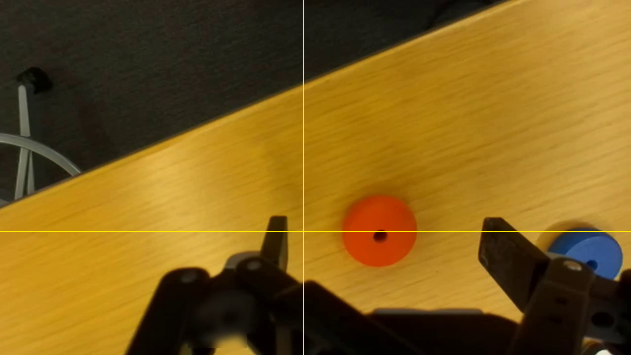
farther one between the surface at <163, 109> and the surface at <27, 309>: the surface at <163, 109>
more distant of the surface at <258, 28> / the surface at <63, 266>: the surface at <258, 28>
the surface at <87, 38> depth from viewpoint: 113 centimeters
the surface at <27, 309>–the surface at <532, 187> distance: 27 centimeters
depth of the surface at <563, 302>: 9 centimeters
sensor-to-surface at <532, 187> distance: 19 centimeters
